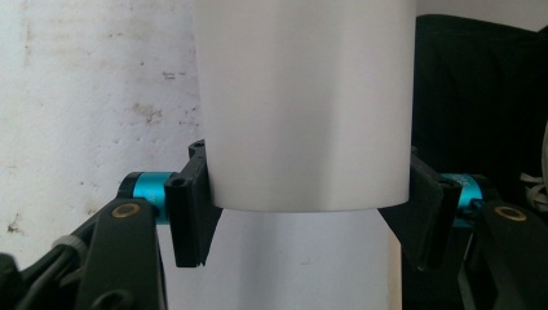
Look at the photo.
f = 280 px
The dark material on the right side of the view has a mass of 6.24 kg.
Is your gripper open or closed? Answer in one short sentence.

My gripper's jaws are apart, closed only as far as the object between them allows.

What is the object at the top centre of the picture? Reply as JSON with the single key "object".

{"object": "smooth white cylindrical object, possibly a cup"}

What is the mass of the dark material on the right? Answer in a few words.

6.24 kg

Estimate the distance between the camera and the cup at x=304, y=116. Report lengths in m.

0.068 m.

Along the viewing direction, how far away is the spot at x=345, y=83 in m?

0.067 m.

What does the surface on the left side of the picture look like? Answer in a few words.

Whitish with dark stains

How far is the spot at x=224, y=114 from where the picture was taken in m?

0.074 m.

